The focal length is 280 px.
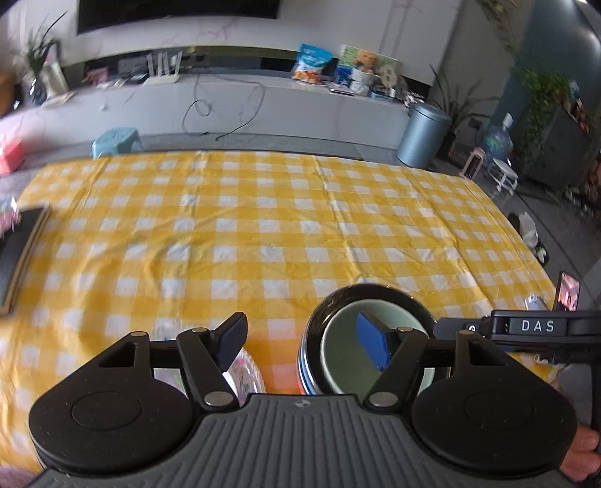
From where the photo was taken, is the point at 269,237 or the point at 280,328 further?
the point at 269,237

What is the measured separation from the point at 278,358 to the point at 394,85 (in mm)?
1875

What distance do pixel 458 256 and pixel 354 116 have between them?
4.474 ft

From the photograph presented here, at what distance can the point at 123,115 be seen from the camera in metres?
1.198

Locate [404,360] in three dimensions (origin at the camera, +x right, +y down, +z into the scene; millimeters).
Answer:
(31, 33, 76)

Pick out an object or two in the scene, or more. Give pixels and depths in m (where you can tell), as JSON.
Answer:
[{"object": "pale green bowl", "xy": [338, 360], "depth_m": 0.193}, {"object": "grey bin", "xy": [423, 135], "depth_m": 1.480}, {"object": "dark bowl", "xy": [376, 291], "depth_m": 0.240}, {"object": "phone", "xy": [567, 291]}, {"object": "dark flat board", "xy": [19, 255]}, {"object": "yellow checked tablecloth", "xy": [263, 225], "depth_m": 0.413}]

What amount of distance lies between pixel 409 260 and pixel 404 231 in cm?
7.1

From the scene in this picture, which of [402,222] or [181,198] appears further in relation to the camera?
[402,222]

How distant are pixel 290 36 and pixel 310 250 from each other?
156.6 centimetres

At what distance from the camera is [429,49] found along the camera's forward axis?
143.8cm

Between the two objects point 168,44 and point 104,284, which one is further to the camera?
point 168,44

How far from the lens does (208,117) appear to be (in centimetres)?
136.6

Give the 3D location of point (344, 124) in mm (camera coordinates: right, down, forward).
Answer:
(262, -766, 1565)

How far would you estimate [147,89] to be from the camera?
1147 mm

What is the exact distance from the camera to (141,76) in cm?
119.2

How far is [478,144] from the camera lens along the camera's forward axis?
6.957 ft

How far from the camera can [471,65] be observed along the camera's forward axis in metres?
1.533

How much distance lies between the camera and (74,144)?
1.199 meters
